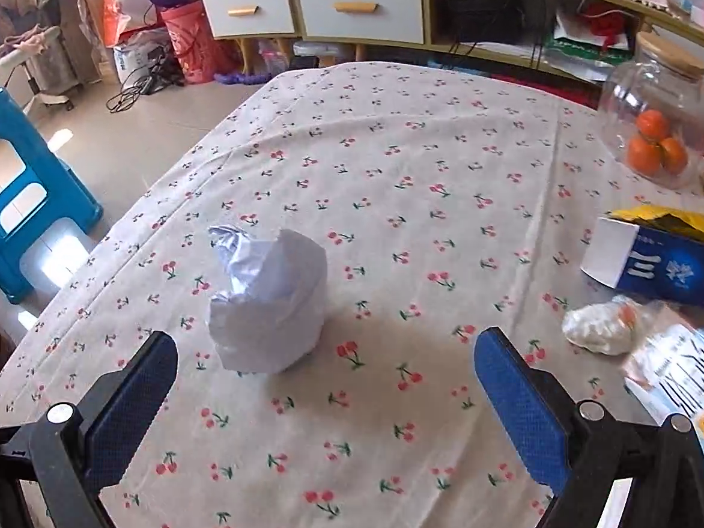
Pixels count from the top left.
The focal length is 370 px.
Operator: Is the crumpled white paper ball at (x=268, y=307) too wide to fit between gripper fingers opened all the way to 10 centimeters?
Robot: No.
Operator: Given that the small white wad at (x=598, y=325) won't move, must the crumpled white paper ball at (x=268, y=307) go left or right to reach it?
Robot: right
